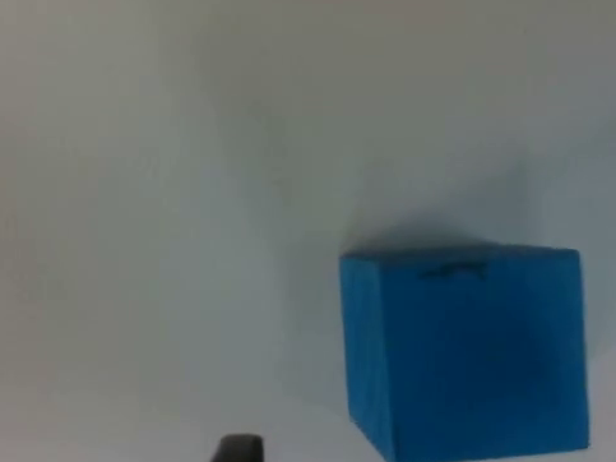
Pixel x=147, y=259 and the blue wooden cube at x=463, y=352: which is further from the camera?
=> pixel x=147, y=259
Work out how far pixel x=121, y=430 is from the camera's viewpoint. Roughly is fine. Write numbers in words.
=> twenty-two centimetres
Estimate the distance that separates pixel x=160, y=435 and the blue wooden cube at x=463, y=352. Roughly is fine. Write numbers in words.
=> nine centimetres
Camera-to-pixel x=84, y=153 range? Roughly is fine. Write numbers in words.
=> twenty-two centimetres
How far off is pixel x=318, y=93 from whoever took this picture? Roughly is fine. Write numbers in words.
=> twenty-three centimetres
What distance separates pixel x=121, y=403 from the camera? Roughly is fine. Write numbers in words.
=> twenty-two centimetres
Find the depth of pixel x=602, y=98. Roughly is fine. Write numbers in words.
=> twenty-four centimetres
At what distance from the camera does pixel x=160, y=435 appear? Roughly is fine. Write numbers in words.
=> twenty-two centimetres
